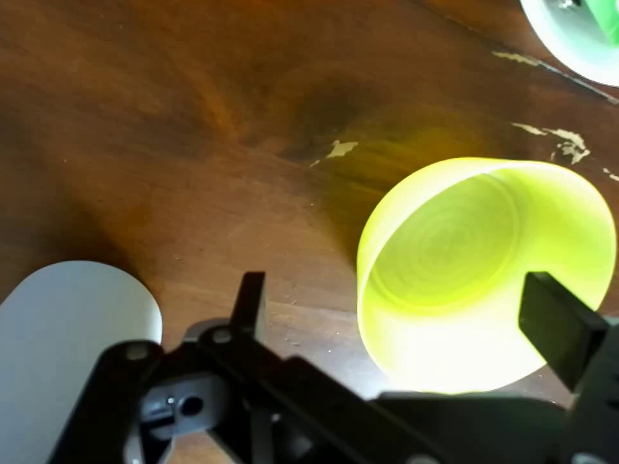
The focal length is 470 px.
What's the distance to the spot at pixel x=196, y=32 from the camera position?
Options: 406 millimeters | 186 millimeters
-> 186 millimeters
How far into the scene is the spot at pixel x=297, y=93, counting from the camera?
Options: 413 millimeters | 142 millimeters | 289 millimeters | 202 millimeters
-> 202 millimeters
Could you figure out which of the spot at pixel x=77, y=289 and the spot at pixel x=205, y=263 is farther away?
Options: the spot at pixel x=205, y=263 | the spot at pixel x=77, y=289
-> the spot at pixel x=205, y=263
I want to know how far the spot at pixel x=416, y=252 is from the camera.
Options: 132 millimeters | 249 millimeters
-> 249 millimeters
What is the depth value of the spot at pixel x=497, y=202?
Options: 119 millimeters | 243 millimeters
-> 243 millimeters
Compute the depth of the spot at pixel x=193, y=189 in camera coordinates.
Options: 347 millimeters | 212 millimeters
-> 212 millimeters
